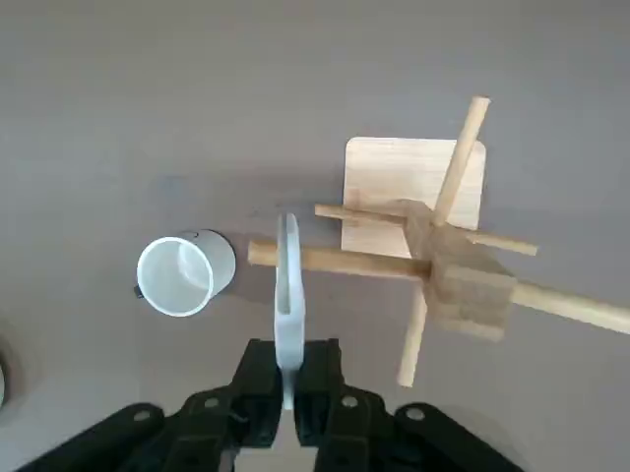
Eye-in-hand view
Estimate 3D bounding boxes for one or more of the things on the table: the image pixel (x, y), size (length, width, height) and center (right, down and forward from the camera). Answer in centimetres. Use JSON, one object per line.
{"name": "white mug", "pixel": [178, 275], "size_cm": [9.8, 9.5, 8.4], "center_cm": [-15.4, 4.1, 48.1]}

